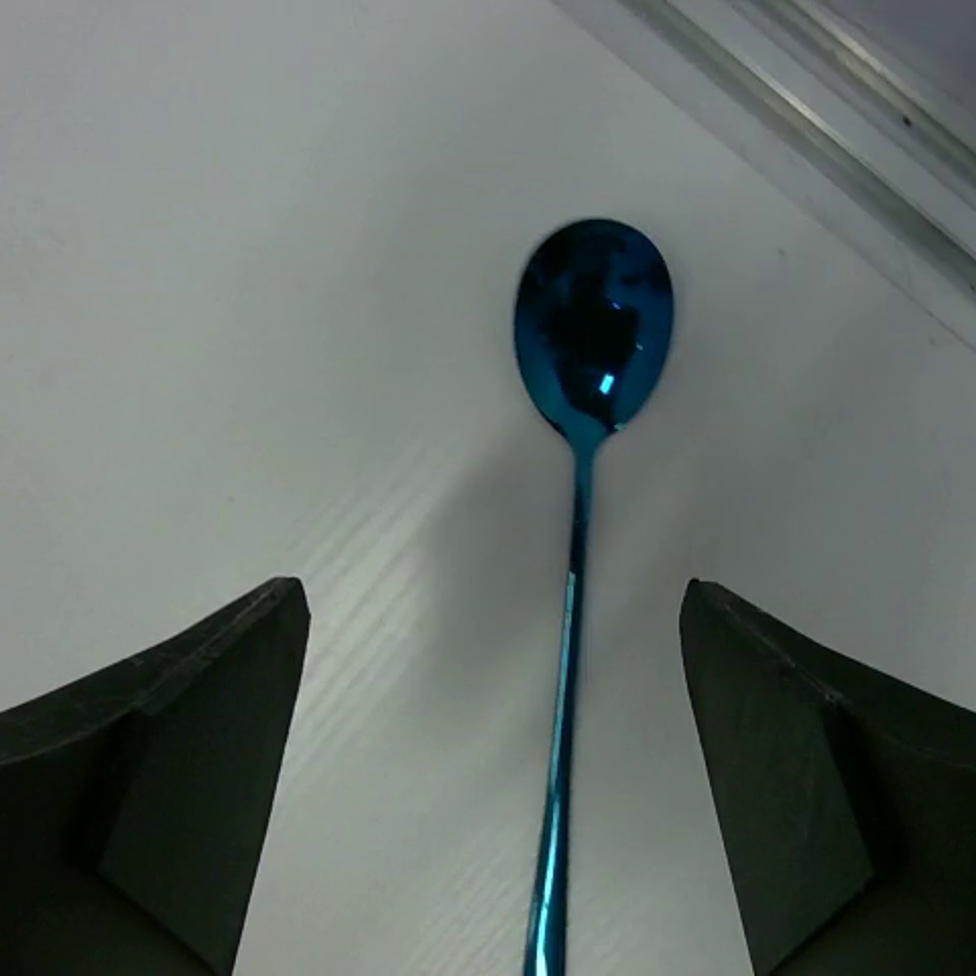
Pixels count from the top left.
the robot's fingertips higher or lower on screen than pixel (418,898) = higher
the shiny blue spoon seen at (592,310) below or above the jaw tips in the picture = above
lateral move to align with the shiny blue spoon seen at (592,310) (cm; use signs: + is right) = 2.7
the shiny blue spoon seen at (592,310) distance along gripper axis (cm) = 9.2
